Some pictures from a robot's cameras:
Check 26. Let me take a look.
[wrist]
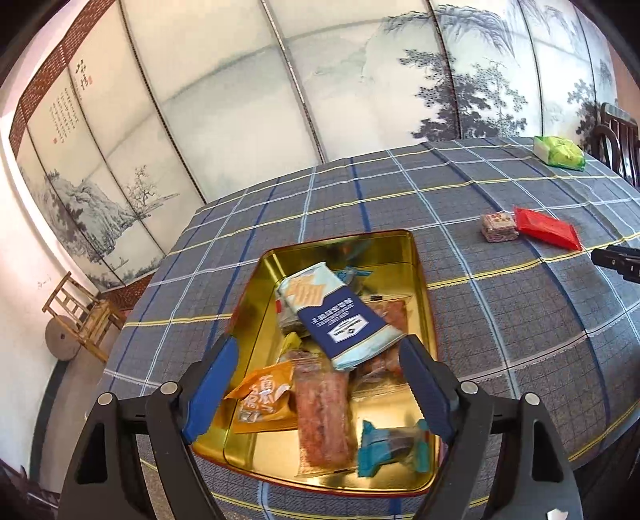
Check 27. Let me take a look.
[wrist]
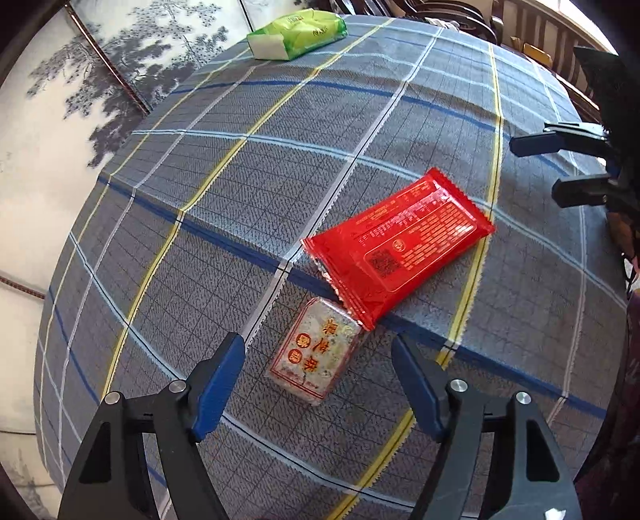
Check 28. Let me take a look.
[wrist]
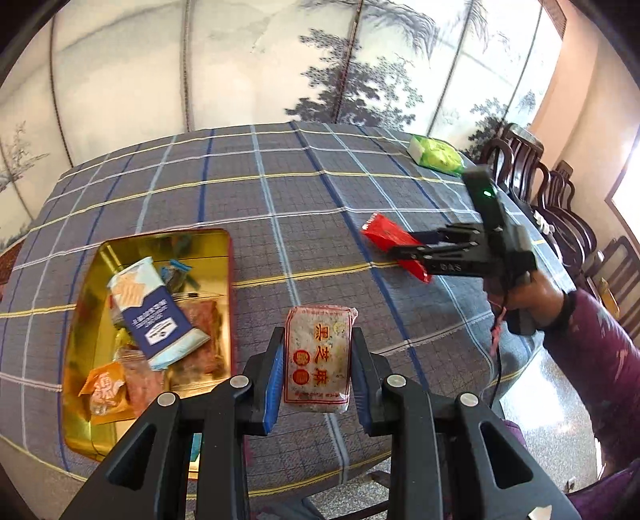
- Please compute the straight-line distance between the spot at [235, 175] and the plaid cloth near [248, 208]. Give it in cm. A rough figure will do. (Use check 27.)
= 4
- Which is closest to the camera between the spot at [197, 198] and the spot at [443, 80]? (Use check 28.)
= spot at [197, 198]
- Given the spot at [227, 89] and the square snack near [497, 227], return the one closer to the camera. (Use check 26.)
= square snack near [497, 227]
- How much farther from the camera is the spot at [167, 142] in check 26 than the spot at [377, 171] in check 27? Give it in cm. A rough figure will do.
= 55
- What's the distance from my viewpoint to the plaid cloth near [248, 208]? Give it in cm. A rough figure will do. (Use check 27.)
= 17
